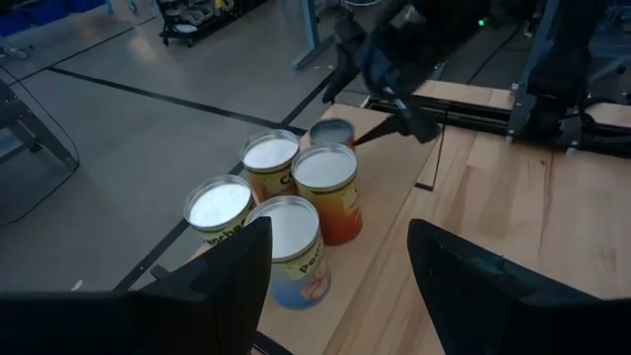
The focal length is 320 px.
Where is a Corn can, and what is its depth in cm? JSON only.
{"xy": [220, 202], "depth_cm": 31.1}
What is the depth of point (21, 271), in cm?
165.5
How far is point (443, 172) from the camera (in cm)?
63.2
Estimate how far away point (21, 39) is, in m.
4.367
